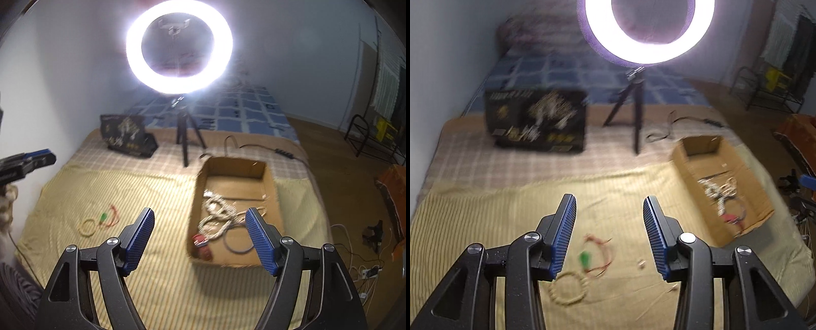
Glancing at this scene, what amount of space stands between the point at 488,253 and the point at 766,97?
2994mm

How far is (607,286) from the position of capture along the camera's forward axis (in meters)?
0.271

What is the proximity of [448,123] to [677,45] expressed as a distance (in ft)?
2.098

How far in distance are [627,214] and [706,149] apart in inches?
11.70

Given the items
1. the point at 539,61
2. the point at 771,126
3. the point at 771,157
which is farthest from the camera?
the point at 771,126

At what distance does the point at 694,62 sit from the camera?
5.550ft

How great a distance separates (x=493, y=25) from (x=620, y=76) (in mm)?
729

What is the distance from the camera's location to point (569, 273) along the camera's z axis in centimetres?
27.5

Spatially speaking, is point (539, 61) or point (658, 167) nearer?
point (658, 167)

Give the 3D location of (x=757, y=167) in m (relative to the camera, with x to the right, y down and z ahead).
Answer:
(0.452, 0.018, 0.498)

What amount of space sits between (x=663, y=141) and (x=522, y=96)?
0.375m

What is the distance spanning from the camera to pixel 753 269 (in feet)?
0.180

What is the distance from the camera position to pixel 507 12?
0.820m

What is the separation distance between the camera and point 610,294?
0.860 ft

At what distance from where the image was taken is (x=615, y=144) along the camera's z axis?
49.2cm

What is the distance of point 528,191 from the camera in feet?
1.176

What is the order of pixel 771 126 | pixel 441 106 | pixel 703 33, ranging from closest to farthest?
1. pixel 703 33
2. pixel 441 106
3. pixel 771 126

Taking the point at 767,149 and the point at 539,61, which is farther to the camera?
the point at 767,149

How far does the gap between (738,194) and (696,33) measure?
1.292ft

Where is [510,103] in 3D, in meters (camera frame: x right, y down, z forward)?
(-0.215, -0.126, 0.360)

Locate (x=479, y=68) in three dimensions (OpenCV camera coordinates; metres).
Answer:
(-0.583, -0.410, 0.640)

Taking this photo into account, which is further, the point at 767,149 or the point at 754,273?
the point at 767,149

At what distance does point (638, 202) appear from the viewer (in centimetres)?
38.4
